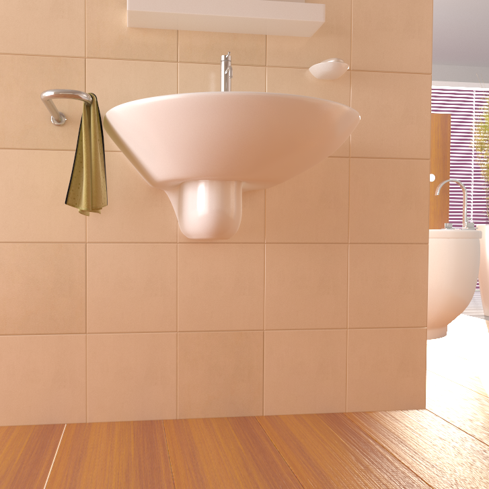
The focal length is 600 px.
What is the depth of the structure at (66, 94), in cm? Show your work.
Endpoints: (41, 99), (91, 99)
Physical size ≈ 13.3 cm
Size in pixels = 91 − 41 = 50 px
Distance = focal length × physical size ÷ size in pixels = 600 × 13.3 ÷ 50 = 159.6 cm
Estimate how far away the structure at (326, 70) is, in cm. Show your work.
Endpoints: (313, 76), (347, 63)
Physical size ≈ 10.8 cm
Size in pixels = √((347 − 313)² + (76 − 63)²) = 36 px
Distance = focal length × physical size ÷ size in pixels = 600 × 10.8 ÷ 36 = 180.0 cm
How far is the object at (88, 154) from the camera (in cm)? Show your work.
Endpoints: (94, 94), (73, 207)
Physical size ≈ 30.1 cm
Size in pixels = √((94 − 73)² + (207 − 94)²) = 115 px
Distance = focal length × physical size ÷ size in pixels = 600 × 30.1 ÷ 115 = 157.0 cm
